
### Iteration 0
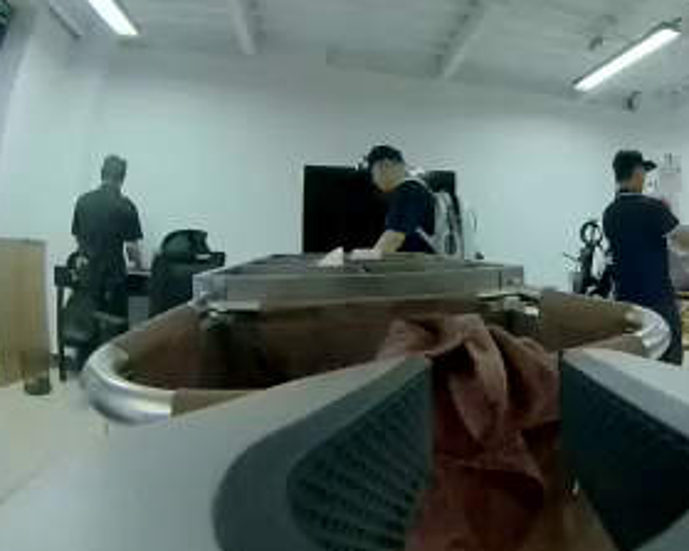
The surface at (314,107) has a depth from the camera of 3.3 m.
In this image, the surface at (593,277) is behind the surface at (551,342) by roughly 1.7 m.

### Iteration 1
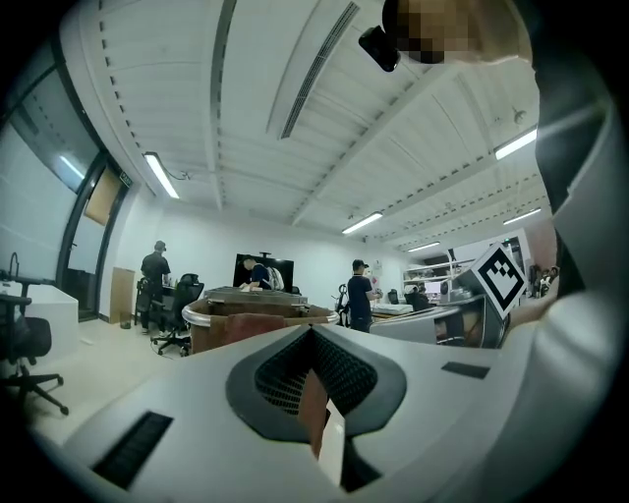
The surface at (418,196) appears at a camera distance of 2.6 m.
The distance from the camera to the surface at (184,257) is 2.6 m.
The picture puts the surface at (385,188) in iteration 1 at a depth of 2.6 m.
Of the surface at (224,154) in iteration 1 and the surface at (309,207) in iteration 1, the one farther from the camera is the surface at (309,207) in iteration 1.
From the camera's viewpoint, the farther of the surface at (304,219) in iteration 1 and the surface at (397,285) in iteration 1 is the surface at (397,285) in iteration 1.
